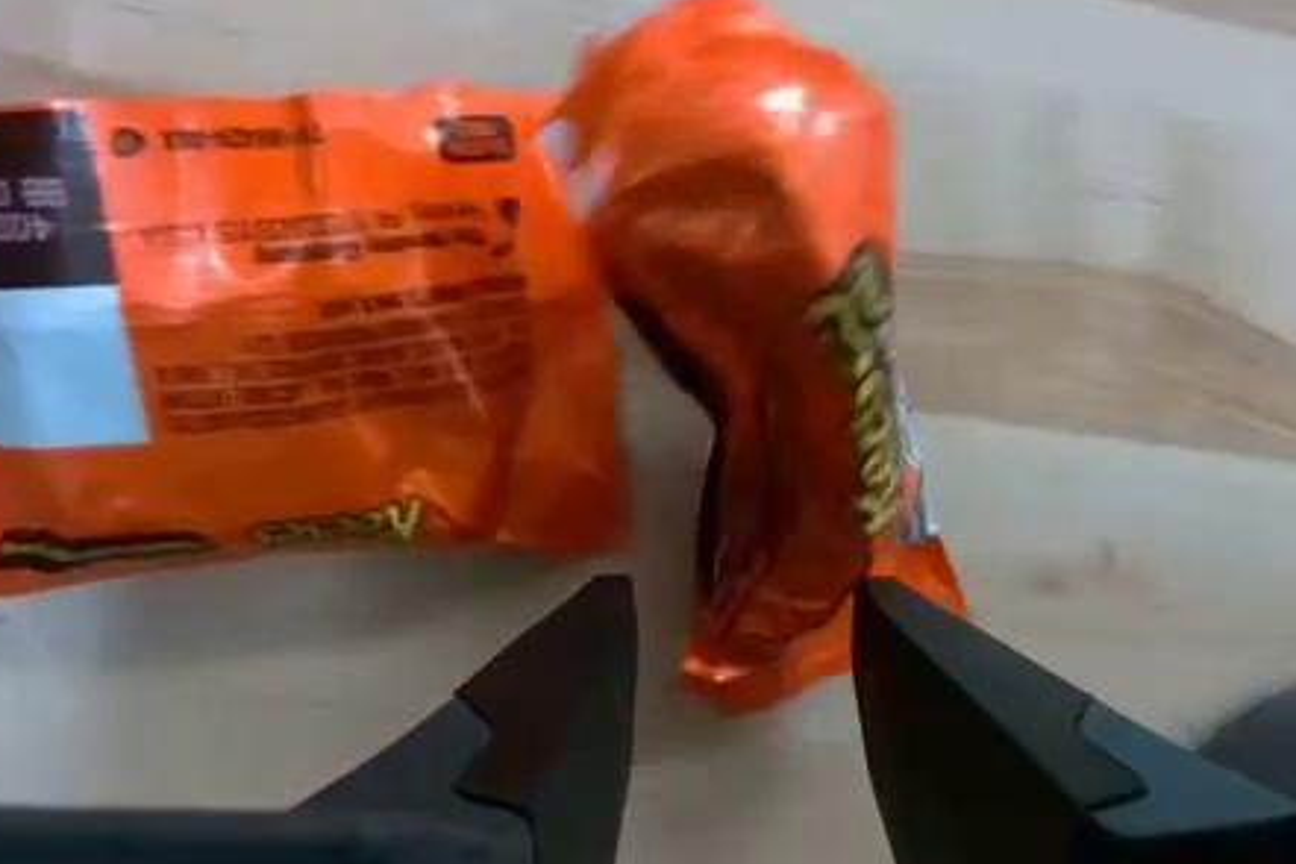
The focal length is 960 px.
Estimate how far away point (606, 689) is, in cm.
8.1
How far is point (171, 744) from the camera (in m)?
0.108
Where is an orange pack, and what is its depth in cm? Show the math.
Pixel: (163, 333)
Opposite edges: (147, 101), (194, 560)
Apparent size = sqrt((194 - 147)^2 + (560 - 101)^2) = 461 px
Real size: about 4.4 cm
Depth = focal length * real size / apparent size = 960 * 4.4 / 461 = 9.2 cm
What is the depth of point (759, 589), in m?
0.102
